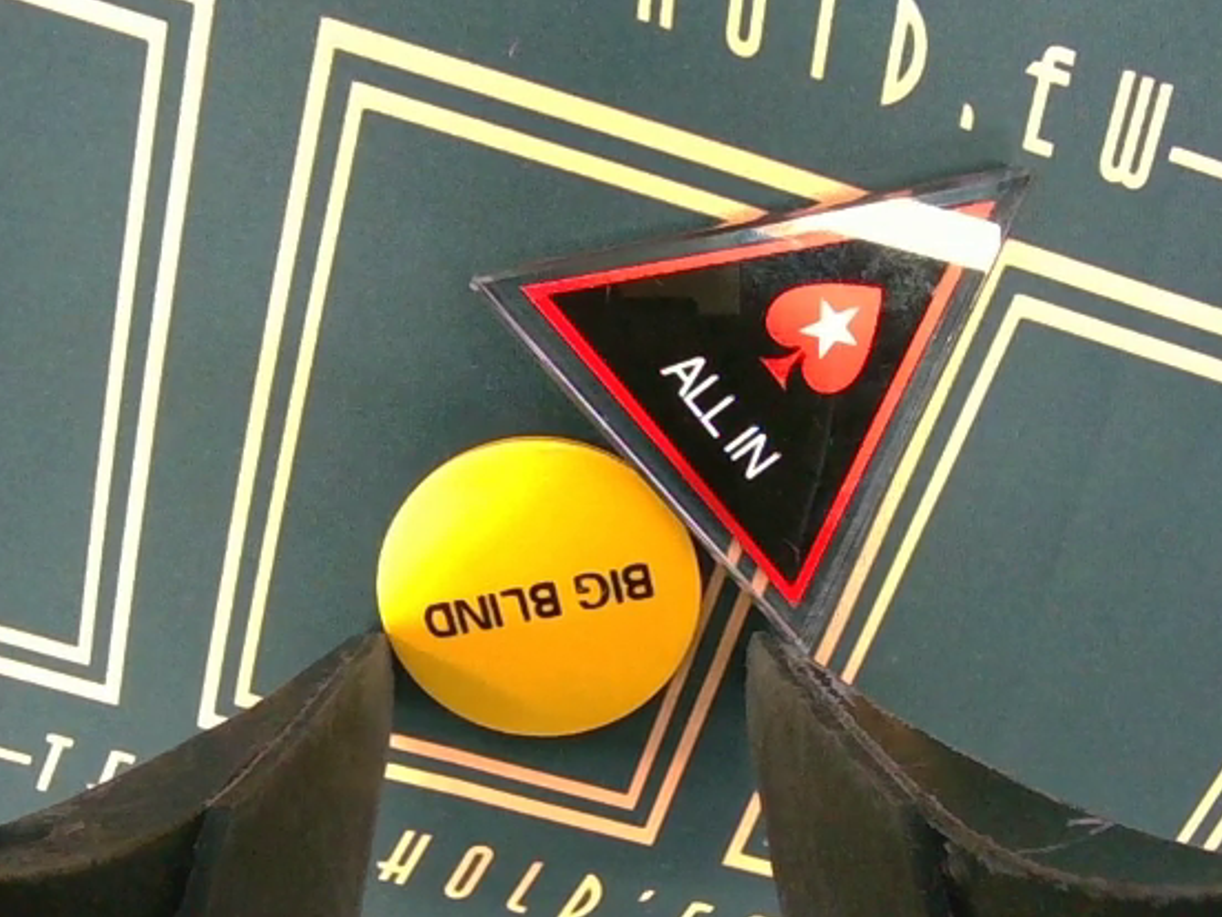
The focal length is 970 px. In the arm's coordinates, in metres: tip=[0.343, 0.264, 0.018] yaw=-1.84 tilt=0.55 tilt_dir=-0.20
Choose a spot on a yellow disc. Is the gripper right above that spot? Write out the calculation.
Yellow disc: at (534, 572)
Spot straight below the gripper: (563, 707)
Gap right in the picture ≈ -0.004 m
Gap up in the picture ≈ 0.023 m
Picture right, in the arm's axes = (cos(yaw), sin(yaw)) = (cos(-1.84), sin(-1.84)) = (-0.266, -0.964)
Picture up, in the arm's axes = (-sin(yaw), cos(yaw)) = (0.964, -0.266)
Move = gap right × picture right + gap up × picture up = -0.004 × (-0.266, -0.964) + 0.023 × (0.964, -0.266) = (0.023, -0.002) m
Goal = tip + move = (0.343, 0.264) + (0.023, -0.002) = (0.366, 0.262) m
Distance to move = √(0.023² + (-0.002)²) = 0.023 m
Lined up (within 0.02 m)? 0.023 ≥ 0.02, so no
